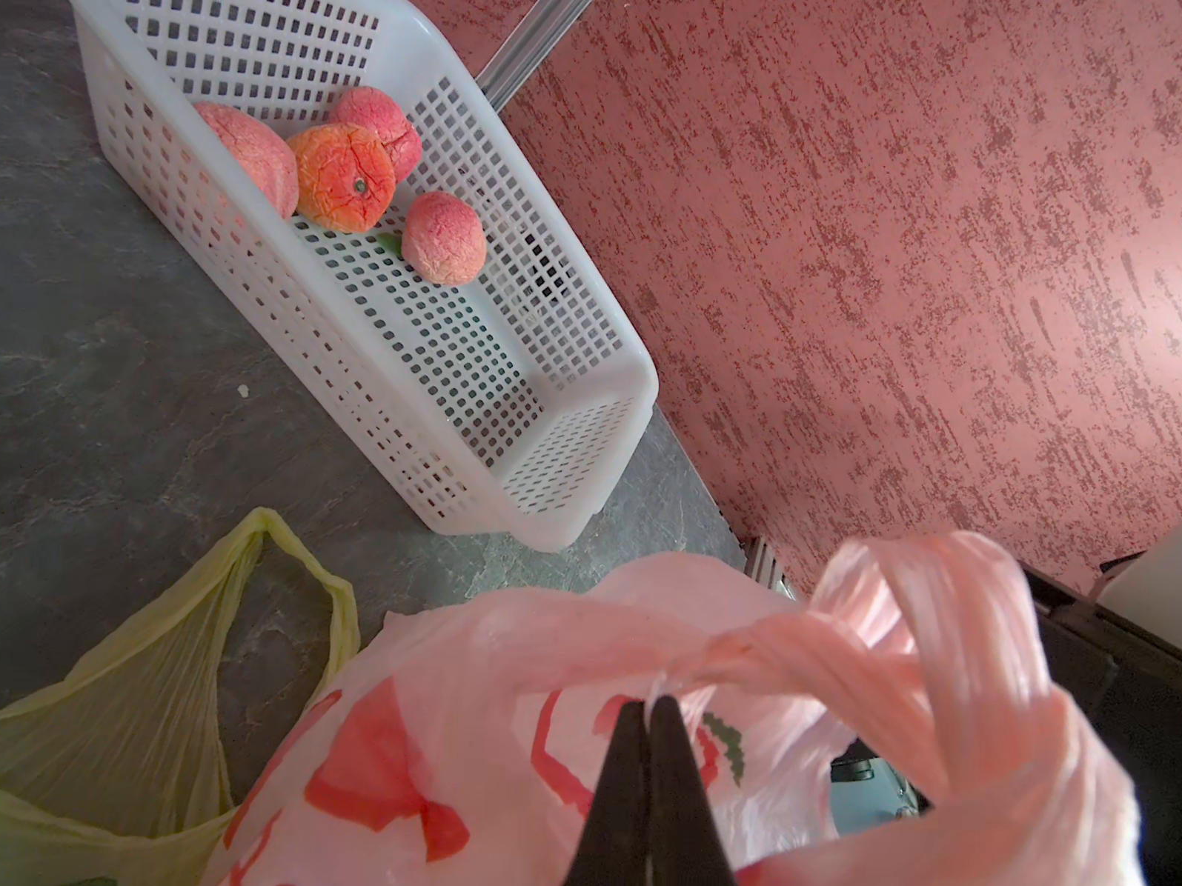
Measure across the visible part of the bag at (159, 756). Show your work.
True size: about 8.3 cm
Opposite edges: (89, 651), (216, 841)
Size in the image = sqrt((216 - 89)^2 + (841 - 651)^2) = 229 px
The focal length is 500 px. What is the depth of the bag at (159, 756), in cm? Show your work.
Depth = focal length * true size / size in the image = 500 * 8.3 / 229 = 18.1 cm
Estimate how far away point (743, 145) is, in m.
0.628
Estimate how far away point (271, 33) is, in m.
0.308
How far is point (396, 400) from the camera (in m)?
0.241
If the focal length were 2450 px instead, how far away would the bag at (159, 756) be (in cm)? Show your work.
Depth = focal length * true size / size in the image = 2450 * 8.3 / 229 = 88.8 cm
